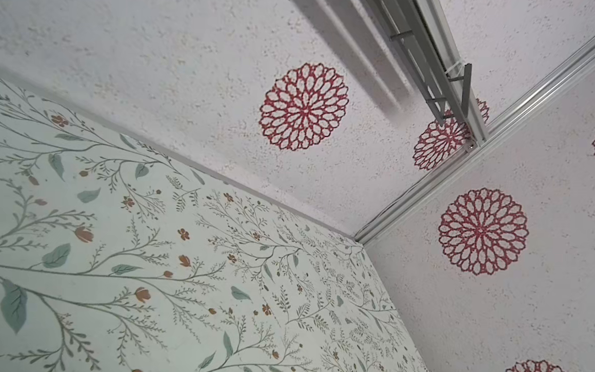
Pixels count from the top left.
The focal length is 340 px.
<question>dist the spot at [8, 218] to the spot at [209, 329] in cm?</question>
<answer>Approximately 19.6 centimetres.</answer>
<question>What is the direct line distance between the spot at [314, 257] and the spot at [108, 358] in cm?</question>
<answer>42.7 centimetres</answer>
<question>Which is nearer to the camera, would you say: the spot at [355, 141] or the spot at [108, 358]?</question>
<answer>The spot at [108, 358] is the nearer one.</answer>
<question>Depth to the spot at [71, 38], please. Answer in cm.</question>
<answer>44.2 centimetres from the camera.</answer>
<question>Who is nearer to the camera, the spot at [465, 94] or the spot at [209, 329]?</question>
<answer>The spot at [209, 329] is the nearer one.</answer>
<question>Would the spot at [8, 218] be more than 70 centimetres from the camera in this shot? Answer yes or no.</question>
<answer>no</answer>
